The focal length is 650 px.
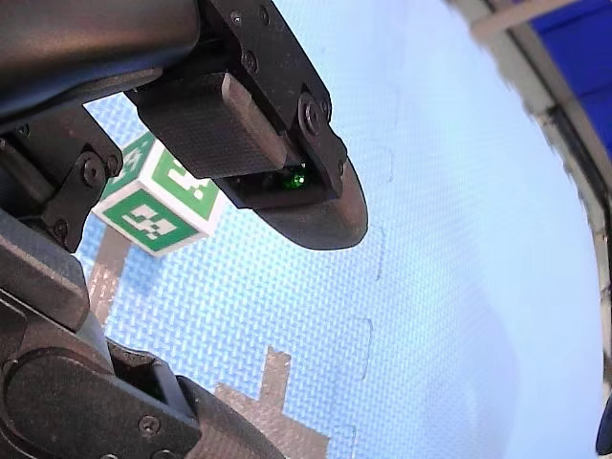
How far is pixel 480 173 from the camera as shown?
17.81 inches

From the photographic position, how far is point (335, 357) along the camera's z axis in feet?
0.958

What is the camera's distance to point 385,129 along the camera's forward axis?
0.371 metres

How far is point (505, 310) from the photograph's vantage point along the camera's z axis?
0.424 metres

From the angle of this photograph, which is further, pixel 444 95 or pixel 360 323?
pixel 444 95

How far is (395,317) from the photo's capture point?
328 mm

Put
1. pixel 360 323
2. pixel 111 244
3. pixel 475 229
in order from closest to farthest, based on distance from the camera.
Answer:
pixel 111 244, pixel 360 323, pixel 475 229

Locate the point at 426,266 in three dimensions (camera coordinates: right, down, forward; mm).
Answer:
(95, 2, 360)

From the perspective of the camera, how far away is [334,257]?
30.7cm

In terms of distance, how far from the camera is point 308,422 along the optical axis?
0.272 meters

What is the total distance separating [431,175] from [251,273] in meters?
0.177

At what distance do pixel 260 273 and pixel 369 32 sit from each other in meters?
0.210

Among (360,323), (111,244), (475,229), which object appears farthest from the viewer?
(475,229)

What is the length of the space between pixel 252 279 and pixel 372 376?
83 mm

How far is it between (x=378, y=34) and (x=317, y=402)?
253 millimetres

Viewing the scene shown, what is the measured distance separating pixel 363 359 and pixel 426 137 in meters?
0.172

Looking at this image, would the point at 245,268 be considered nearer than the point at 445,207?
Yes

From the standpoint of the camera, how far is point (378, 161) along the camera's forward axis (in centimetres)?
35.5

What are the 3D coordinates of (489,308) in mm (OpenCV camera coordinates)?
(153, 31, 407)

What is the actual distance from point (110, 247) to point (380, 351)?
0.150 m

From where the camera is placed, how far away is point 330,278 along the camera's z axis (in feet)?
0.986

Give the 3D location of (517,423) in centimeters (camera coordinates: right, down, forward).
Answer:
(18.1, 11.3, 40.5)

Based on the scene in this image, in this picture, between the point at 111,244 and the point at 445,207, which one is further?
the point at 445,207
